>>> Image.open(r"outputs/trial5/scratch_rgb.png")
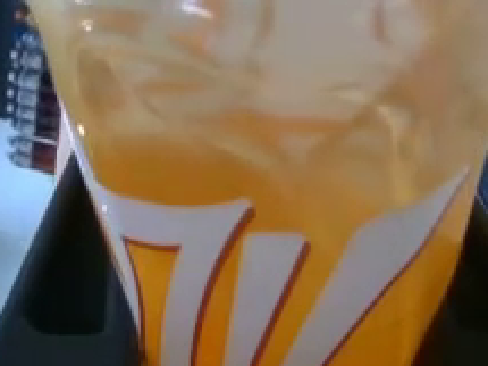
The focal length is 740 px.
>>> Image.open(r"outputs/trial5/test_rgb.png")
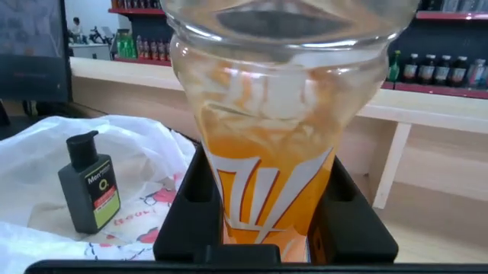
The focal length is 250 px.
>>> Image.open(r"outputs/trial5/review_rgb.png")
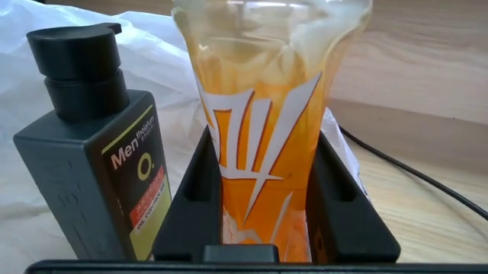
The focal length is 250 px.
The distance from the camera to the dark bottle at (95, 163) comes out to 9.5 cm.
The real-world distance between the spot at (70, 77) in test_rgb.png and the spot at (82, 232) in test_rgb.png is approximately 39.4 cm.
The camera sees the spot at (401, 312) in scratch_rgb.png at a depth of 8.1 cm.
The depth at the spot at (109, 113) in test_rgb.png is 71.2 cm.
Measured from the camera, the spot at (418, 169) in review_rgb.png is 21.8 cm away.
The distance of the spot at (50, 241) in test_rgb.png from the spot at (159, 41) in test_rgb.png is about 201.3 cm.
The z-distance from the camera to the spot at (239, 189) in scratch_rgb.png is 7.3 cm.
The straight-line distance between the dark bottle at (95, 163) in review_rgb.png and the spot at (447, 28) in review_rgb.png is 38.7 cm.
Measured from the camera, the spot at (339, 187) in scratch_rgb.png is 7.3 cm away.
